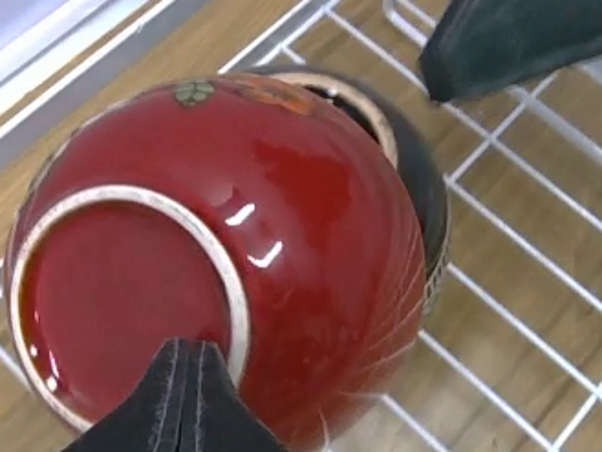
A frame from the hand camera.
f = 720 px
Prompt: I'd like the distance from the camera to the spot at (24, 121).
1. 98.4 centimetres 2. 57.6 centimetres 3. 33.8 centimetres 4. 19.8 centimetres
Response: 4. 19.8 centimetres

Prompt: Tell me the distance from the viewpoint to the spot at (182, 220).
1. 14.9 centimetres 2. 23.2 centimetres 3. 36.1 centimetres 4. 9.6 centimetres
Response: 1. 14.9 centimetres

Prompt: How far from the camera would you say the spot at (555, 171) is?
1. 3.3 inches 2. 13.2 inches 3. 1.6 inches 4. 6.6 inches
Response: 2. 13.2 inches

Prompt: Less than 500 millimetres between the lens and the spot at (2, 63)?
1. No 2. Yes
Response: 2. Yes

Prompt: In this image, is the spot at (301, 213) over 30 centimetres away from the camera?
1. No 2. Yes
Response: 1. No

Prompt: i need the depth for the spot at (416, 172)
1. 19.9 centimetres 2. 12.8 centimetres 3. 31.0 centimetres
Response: 1. 19.9 centimetres

